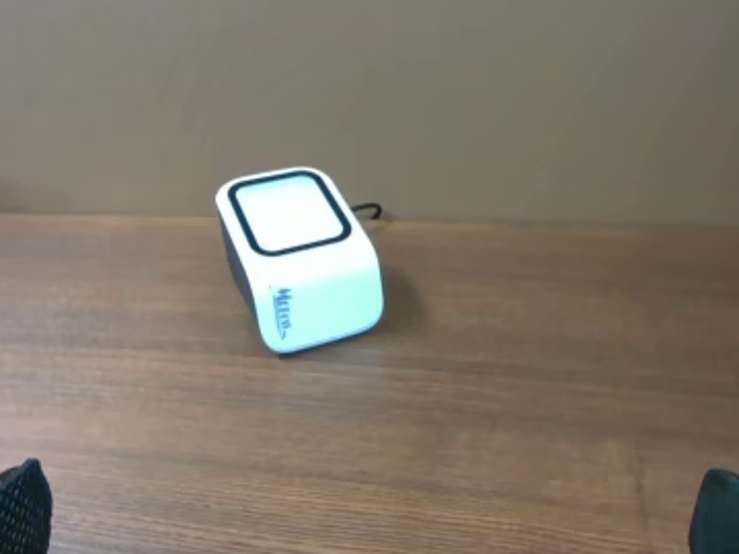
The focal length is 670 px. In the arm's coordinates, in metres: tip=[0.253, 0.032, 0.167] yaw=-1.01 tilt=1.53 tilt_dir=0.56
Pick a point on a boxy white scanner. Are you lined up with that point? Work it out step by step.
Boxy white scanner: pixel (302, 257)
Where the gripper would land if lowered straight down: below the image
Gap right in the image ≈ -0.051 m
Gap up in the image ≈ 0.325 m
Image right, in the arm's axes = (cos(yaw), sin(yaw)) = (cos(-1.01), sin(-1.01)) = (0.532, -0.847)
Image up, in the arm's axes = (-sin(yaw), cos(yaw)) = (0.847, 0.532)
Move = gap right × image right + gap up × image up = -0.051 × (0.532, -0.847) + 0.325 × (0.847, 0.532) = (0.248, 0.216) m
Target = tip + move = (0.253, 0.032) + (0.248, 0.216) = (0.501, 0.248) m
Distance to move = √(0.248² + 0.216²) = 0.329 m
Lined up (within 0.02 m)? 0.329 ≥ 0.02, so no
